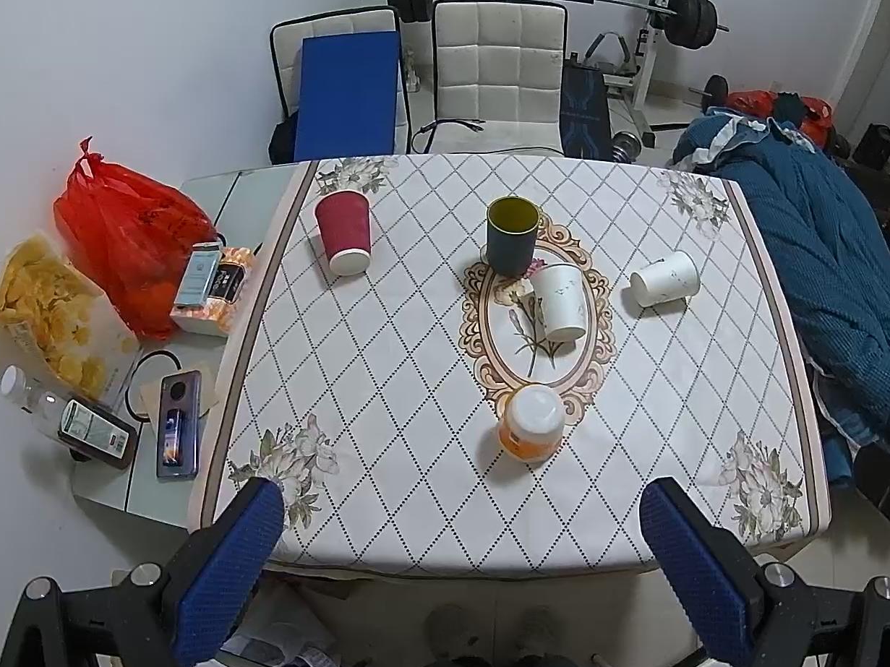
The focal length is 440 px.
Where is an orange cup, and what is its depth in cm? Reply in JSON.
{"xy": [531, 423], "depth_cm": 45.9}
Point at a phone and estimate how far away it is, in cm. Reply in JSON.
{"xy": [178, 425], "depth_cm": 54.1}
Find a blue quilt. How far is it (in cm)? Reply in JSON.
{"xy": [833, 295], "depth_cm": 102.9}
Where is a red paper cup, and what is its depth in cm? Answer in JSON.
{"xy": [345, 231], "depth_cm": 62.4}
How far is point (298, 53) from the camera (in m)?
1.10
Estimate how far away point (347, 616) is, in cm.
106.3
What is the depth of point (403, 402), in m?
0.57
